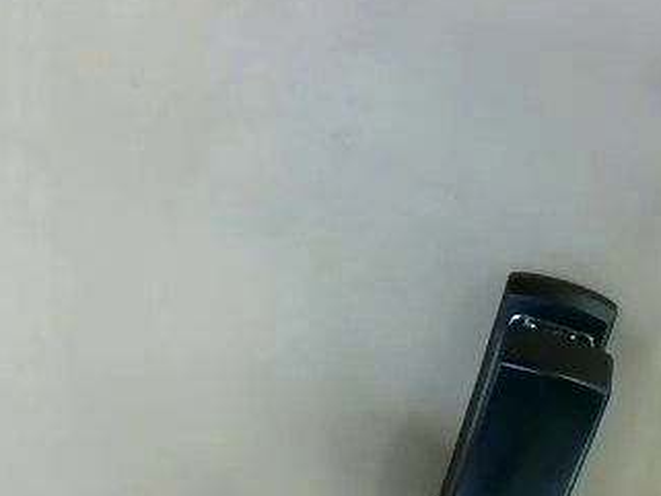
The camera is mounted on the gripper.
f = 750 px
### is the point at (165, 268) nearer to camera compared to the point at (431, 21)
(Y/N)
N

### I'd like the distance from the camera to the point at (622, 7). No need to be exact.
~0.19 metres

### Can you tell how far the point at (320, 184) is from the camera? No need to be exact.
~0.22 metres

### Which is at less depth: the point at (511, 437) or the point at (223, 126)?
the point at (511, 437)

